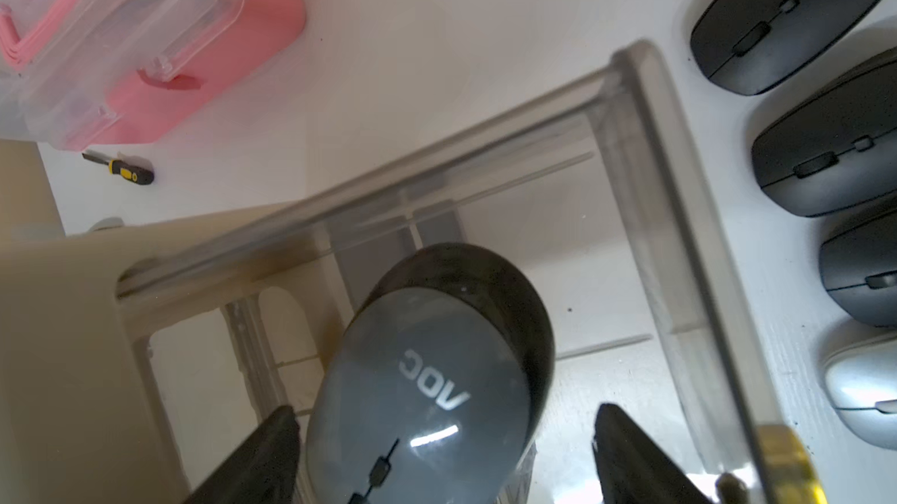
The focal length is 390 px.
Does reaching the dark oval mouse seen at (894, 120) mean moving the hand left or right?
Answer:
My answer: right.
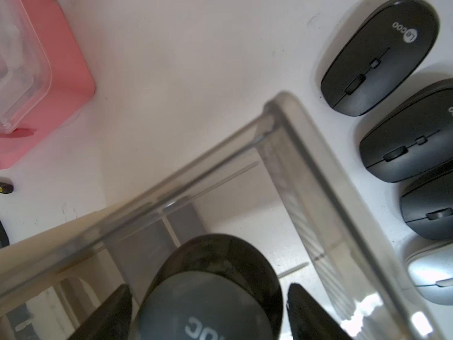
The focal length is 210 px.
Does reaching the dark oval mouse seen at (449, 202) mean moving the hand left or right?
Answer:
My answer: right.
